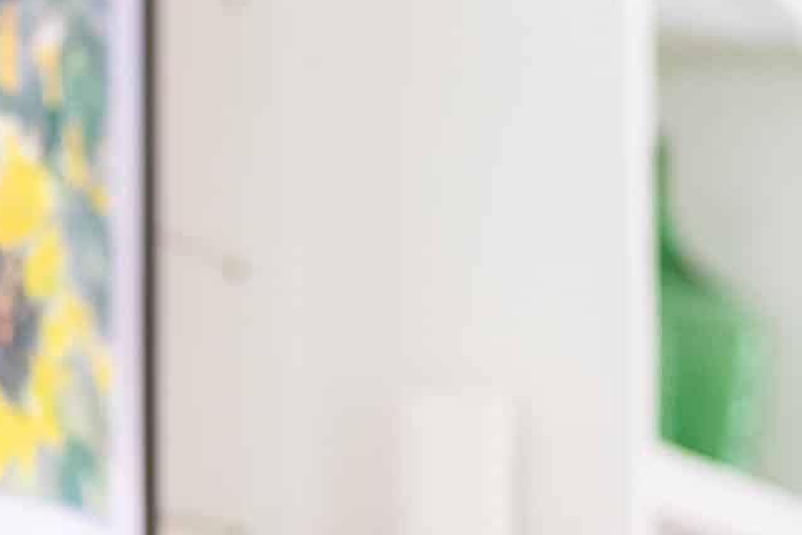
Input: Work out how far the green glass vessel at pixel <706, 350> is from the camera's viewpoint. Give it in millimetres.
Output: 2373 mm, roughly.
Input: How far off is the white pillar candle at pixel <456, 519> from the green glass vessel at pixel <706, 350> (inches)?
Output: Best guess: 15.4 in.
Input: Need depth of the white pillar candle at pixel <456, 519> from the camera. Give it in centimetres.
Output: Roughly 205.6 cm from the viewpoint.
